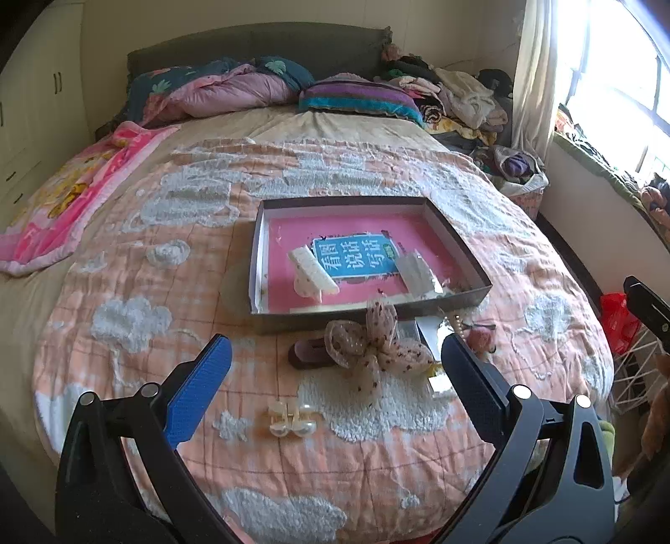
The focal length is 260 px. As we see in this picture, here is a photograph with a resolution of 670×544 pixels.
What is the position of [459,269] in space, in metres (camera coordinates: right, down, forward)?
(0.194, 0.005, 0.366)

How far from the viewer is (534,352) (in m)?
0.273

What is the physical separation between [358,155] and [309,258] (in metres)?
0.478

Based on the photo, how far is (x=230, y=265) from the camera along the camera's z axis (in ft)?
1.117

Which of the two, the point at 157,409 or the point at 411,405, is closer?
the point at 157,409

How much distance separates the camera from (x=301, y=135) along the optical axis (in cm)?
78.6

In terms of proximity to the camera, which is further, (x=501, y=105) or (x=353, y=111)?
(x=501, y=105)

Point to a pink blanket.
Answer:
[63, 197]

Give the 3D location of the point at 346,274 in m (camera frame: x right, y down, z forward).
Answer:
(0.015, 0.011, 0.344)

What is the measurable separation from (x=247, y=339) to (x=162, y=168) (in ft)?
1.969

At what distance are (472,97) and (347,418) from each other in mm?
1911

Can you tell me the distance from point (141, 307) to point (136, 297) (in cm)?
2.4

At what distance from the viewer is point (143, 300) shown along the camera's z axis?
0.280 metres

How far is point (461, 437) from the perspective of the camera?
0.667 feet

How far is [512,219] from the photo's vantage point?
51.1cm

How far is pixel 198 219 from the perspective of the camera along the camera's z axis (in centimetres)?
41.0

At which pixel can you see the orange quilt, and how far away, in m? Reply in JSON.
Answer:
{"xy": [126, 260], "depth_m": 0.325}

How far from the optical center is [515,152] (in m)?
1.261

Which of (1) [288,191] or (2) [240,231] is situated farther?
(1) [288,191]
